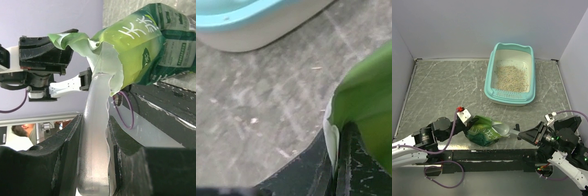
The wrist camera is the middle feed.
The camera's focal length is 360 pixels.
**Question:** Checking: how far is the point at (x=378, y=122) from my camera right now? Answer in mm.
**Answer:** 145 millimetres

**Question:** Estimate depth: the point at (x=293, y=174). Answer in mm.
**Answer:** 92 millimetres

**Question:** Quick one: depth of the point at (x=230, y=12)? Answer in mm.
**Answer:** 359 millimetres

